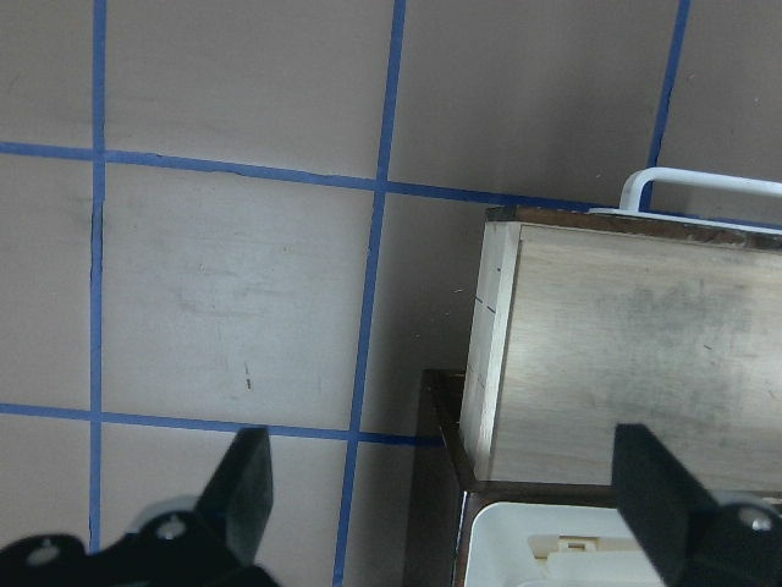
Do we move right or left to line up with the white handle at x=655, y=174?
From what I can see, right.
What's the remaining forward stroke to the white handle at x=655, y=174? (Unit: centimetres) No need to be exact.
22 cm from the fingertips.
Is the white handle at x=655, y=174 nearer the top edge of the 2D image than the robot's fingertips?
Yes.
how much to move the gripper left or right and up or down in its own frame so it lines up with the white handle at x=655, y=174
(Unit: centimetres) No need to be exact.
It's 14 cm right and 7 cm up.
